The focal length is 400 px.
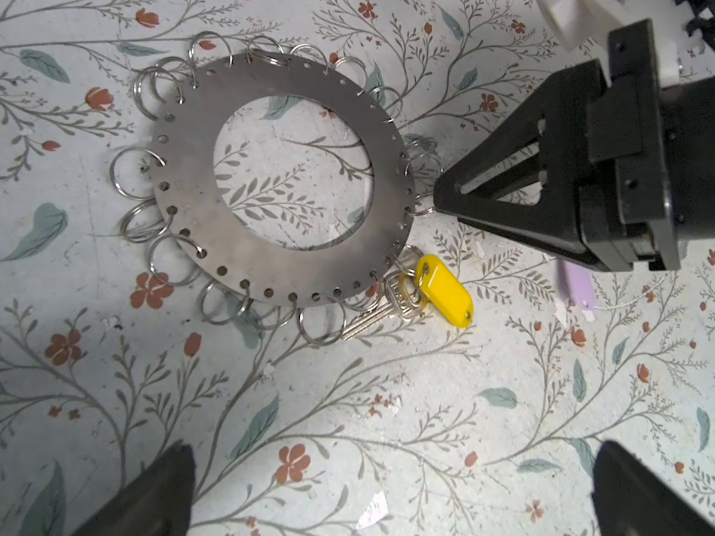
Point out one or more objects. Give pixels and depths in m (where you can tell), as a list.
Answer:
- keyring [183,174]
- lilac tag [575,282]: 0.257 m
- slim metal key [374,314]: 0.219 m
- glossy yellow tag [443,290]: 0.218 m

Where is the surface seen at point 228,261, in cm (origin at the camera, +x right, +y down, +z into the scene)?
(-6.1, -0.4, 20.3)

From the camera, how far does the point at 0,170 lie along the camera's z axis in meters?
0.18

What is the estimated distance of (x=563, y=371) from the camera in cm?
24.6

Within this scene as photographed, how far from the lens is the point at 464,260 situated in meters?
0.24

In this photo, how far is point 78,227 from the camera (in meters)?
0.19

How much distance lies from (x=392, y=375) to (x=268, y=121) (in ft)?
0.48

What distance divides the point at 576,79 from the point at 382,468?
0.18m

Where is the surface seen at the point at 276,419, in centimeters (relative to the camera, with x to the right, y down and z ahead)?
(-3.6, 6.4, 19.3)

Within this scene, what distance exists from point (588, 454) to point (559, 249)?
0.14m

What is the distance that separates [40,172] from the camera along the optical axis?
0.19 metres

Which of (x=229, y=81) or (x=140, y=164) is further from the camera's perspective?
(x=229, y=81)

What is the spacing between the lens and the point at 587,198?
0.14 meters

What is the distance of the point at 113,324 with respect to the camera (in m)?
0.18

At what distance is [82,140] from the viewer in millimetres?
197

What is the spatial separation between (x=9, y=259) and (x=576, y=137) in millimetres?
235

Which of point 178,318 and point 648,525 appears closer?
point 648,525
